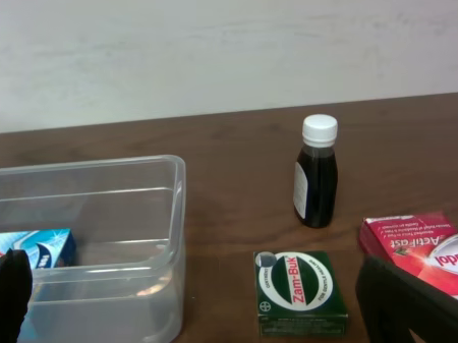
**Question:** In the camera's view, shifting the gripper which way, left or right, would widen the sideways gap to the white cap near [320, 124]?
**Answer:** left

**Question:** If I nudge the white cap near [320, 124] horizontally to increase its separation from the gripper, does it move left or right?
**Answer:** right

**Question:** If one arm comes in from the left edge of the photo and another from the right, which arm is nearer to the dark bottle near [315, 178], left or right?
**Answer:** right

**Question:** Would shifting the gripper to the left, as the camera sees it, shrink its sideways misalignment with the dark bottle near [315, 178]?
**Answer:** no

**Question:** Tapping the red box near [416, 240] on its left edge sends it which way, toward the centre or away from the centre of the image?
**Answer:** away from the centre

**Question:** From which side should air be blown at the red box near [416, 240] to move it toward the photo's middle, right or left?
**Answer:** right

